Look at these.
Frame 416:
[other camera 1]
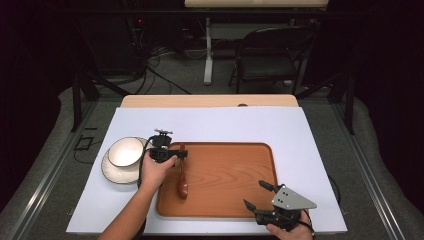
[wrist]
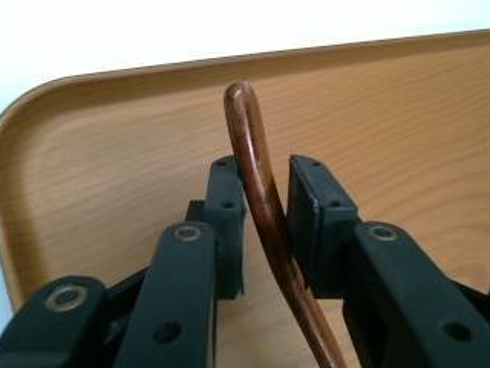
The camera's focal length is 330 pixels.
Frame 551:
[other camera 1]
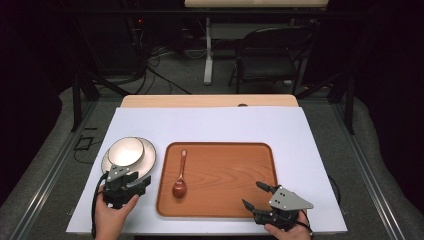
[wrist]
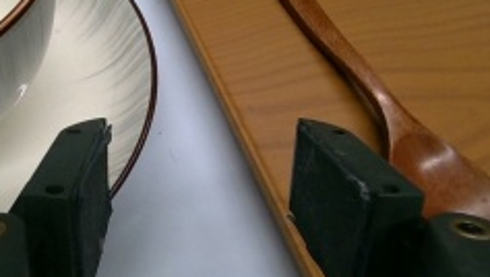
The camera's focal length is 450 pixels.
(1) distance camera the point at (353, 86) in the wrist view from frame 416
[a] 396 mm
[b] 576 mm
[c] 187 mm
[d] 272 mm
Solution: [c] 187 mm
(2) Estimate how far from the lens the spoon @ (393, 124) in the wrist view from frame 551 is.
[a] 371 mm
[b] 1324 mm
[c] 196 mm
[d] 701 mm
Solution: [c] 196 mm
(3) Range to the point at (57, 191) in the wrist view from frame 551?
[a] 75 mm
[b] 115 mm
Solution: [a] 75 mm
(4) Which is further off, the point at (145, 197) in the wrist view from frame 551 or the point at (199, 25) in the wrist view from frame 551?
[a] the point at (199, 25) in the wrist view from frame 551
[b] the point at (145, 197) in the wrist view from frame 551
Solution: [a] the point at (199, 25) in the wrist view from frame 551
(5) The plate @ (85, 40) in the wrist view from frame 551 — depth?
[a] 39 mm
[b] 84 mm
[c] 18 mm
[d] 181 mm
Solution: [d] 181 mm
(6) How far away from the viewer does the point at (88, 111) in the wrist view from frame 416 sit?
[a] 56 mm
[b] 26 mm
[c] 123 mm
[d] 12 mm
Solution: [c] 123 mm
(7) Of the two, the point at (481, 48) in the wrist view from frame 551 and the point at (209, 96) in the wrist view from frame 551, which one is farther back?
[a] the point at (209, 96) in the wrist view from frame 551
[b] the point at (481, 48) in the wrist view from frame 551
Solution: [b] the point at (481, 48) in the wrist view from frame 551
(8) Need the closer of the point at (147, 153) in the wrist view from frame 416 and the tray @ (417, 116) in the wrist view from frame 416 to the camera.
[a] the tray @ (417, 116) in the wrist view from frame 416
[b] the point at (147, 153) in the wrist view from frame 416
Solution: [b] the point at (147, 153) in the wrist view from frame 416
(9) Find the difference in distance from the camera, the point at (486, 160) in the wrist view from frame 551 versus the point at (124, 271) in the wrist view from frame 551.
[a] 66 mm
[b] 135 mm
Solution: [a] 66 mm
